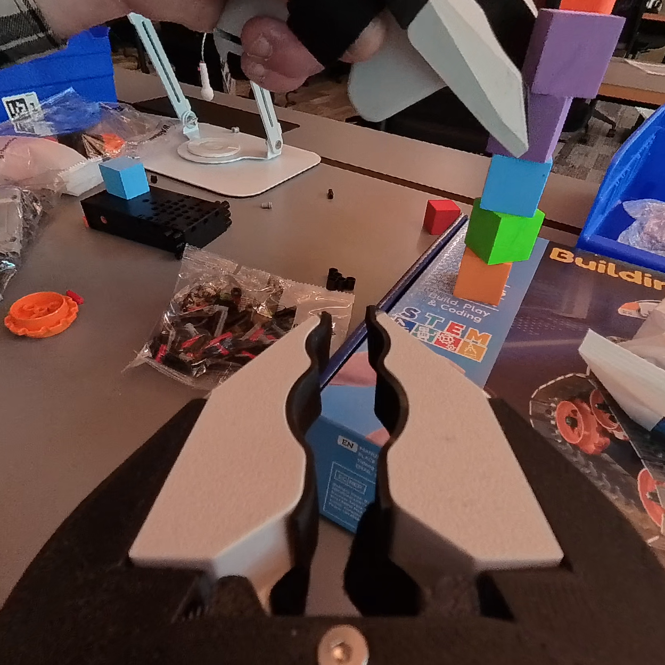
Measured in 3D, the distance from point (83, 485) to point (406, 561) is 7.4 in.
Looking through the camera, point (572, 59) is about 6.4 in away.
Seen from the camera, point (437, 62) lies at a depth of 6.1 in.
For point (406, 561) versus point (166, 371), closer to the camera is point (406, 561).
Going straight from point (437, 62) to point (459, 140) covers 56.4 in.
